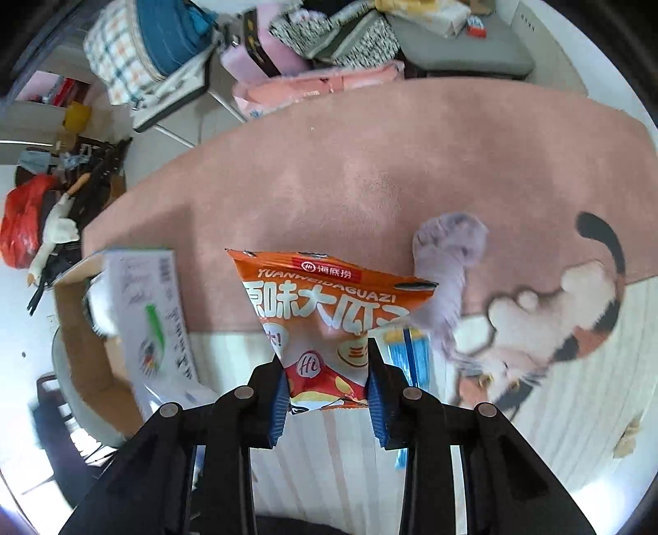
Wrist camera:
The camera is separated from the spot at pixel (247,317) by 10.4 inches.
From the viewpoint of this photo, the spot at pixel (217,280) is 10.6 inches away.
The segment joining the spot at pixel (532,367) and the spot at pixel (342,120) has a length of 12.7 inches.
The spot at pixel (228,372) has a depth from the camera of 11.2 inches.
